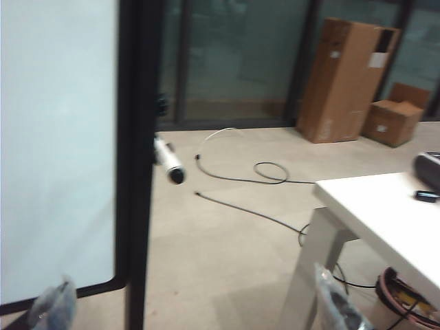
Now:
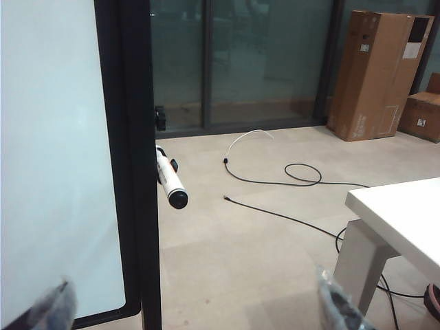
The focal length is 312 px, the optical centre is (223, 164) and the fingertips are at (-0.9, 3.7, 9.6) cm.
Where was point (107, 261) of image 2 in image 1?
[101, 237]
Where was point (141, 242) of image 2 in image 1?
[136, 218]
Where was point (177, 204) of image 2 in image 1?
[176, 180]
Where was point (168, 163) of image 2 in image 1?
[164, 146]
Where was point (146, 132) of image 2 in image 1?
[150, 115]
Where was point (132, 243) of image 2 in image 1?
[126, 219]
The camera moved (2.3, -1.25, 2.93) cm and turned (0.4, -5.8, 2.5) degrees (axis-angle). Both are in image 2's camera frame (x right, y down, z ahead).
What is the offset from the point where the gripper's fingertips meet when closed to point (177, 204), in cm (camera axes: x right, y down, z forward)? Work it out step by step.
Same point in image 1: (176, 180)
Lens distortion: small
Corrected for the turn = (176, 180) rotated by (-0.4, 5.8, -2.5) degrees = (209, 183)
Shift in x = 209 - 177 = 32 px
Pixels from centre = 209 - 223 = -14 px
Depth = (focal length * move right - pixels from centre * move ahead) / shift = (312 * 2.3 - (-14) * 2.93) / 32 = (717.6 - (-41.02)) / 32 = 758.62 / 32 = 23.7 cm
Right of the camera = (x - centre x) * depth / focal length = (177 - 223) * 23.7 / 312 = -3.5 cm
Down from the camera = (y - centre y) * depth / focal length = (204 - 164) * 23.7 / 312 = 3.0 cm
From the fingertips = (right, down, depth) - fingertips = (-3.5, 3.0, 23.7) - (-0.9, 3.7, 9.6) = (-2.6, -0.7, 14.1) cm
Is that point where the fingertips would close? no
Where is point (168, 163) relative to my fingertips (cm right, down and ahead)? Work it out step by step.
Same point in image 1: (164, 146)
Lens distortion: small
Corrected for the turn = (164, 146) rotated by (-0.4, 5.8, -2.5) degrees = (196, 150)
Shift in x = 196 - 168 = 28 px
Pixels from centre = 196 - 223 = -27 px
Depth = (focal length * move right - pixels from centre * move ahead) / shift = (312 * 2.3 - (-27) * 2.93) / 28 = (717.6 - (-79.11)) / 28 = 796.71 / 28 = 28.5 cm
Right of the camera = (x - centre x) * depth / focal length = (168 - 223) * 28.5 / 312 = -5.0 cm
Down from the camera = (y - centre y) * depth / focal length = (163 - 164) * 28.5 / 312 = -0.1 cm
From the fingertips = (right, down, depth) - fingertips = (-5.0, -0.1, 28.5) - (-0.9, 3.7, 9.6) = (-4.1, -3.8, 18.9) cm
Is that point where the fingertips would close? no
